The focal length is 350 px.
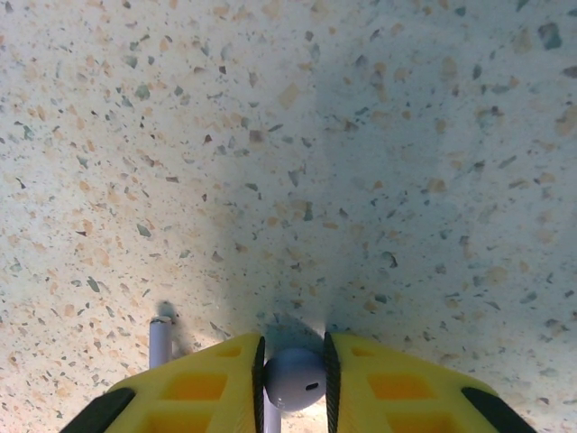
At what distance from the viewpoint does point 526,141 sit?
0.069 meters

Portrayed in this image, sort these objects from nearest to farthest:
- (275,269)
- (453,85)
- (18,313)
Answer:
(453,85) → (275,269) → (18,313)

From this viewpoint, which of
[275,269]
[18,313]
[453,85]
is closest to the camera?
[453,85]

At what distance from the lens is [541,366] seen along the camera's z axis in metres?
0.082

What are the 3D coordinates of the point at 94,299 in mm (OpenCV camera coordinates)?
(-59, 24, 105)

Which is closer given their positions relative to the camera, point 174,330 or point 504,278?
point 504,278

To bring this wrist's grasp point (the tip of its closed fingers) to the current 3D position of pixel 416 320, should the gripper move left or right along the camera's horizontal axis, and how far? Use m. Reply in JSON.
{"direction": "right", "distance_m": 0.029}

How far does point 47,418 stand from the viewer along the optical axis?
0.419 ft

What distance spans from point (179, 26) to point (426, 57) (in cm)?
5.2

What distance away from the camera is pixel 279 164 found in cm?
8.1

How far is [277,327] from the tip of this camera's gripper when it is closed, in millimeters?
8

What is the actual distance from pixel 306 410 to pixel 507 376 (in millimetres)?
53

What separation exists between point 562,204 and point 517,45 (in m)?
0.032

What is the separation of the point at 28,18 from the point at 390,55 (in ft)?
0.276

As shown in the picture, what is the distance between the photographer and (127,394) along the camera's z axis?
6.1 cm

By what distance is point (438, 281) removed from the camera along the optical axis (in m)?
0.081

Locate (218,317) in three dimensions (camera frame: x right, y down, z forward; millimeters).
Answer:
(-20, 27, 97)

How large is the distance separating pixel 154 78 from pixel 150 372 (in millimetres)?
64

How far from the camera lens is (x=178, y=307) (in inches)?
3.91

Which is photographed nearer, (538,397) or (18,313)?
(538,397)

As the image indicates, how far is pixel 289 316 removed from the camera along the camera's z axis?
0.092 meters

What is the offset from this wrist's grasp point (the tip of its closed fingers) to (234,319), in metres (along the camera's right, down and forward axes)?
(-0.016, -0.007, 0.003)

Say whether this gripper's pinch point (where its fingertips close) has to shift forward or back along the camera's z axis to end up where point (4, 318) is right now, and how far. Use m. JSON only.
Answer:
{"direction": "forward", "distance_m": 0.023}

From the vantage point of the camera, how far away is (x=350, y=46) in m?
0.070

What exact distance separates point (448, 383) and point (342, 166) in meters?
0.047

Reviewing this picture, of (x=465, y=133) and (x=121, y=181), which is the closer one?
(x=465, y=133)

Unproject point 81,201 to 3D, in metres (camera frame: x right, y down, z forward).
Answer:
(-0.057, -0.005, 0.095)
